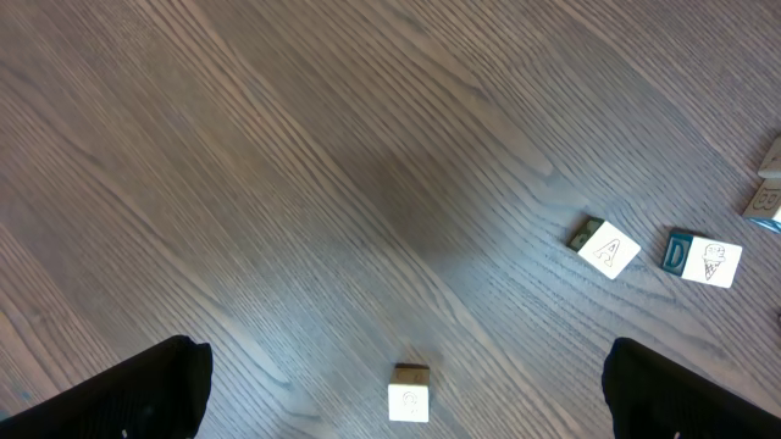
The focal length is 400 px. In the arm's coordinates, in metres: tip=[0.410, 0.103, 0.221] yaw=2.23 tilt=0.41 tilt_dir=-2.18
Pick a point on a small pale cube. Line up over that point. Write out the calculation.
Small pale cube: at (408, 388)
Spot straight below the gripper: (426, 244)
Gap right in the picture ≈ -0.011 m
Gap up in the picture ≈ -0.107 m
Picture right, in the arm's axes = (cos(yaw), sin(yaw)) = (cos(2.23), sin(2.23)) = (-0.612, 0.790)
Picture up, in the arm's axes = (-sin(yaw), cos(yaw)) = (-0.790, -0.612)
Move = gap right × picture right + gap up × picture up = -0.011 × (-0.612, 0.790) + (-0.107) × (-0.790, -0.612) = (0.091, 0.057) m
New position = tip + move = (0.410, 0.103) + (0.091, 0.057) = (0.501, 0.160) m
Length of the move = √(0.091² + 0.057²) = 0.107 m
Lined up before moving (within 0.02 m)? 0.107 ≥ 0.02, so no
